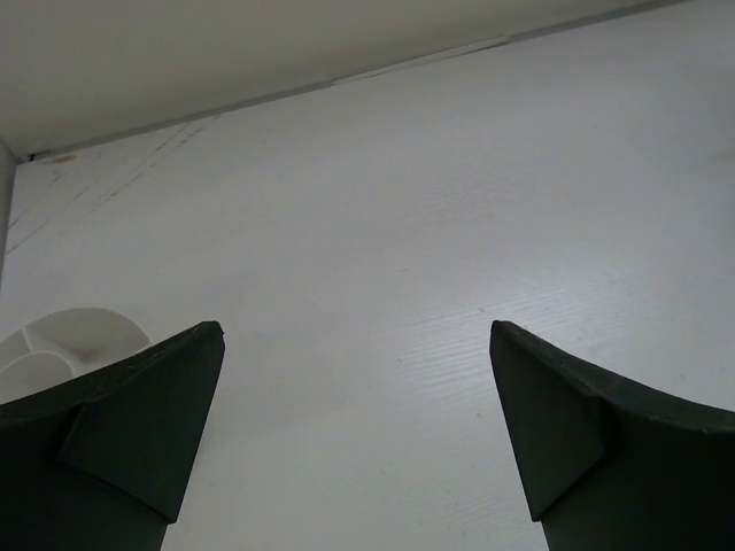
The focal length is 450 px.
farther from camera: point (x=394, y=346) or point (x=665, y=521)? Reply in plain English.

Looks like point (x=394, y=346).

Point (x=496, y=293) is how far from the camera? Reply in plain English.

I'd estimate 41.3cm.

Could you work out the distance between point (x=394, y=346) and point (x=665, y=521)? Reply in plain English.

Roughly 33.3cm in a straight line.

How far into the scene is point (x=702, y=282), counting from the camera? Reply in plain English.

Its depth is about 40.4cm.

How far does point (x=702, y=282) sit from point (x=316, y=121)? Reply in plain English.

roughly 42.9cm

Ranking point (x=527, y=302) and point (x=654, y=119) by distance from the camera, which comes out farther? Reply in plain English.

Point (x=654, y=119) is the farther one.

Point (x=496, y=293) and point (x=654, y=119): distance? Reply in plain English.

That's roughly 28.7cm.

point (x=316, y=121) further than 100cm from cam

no

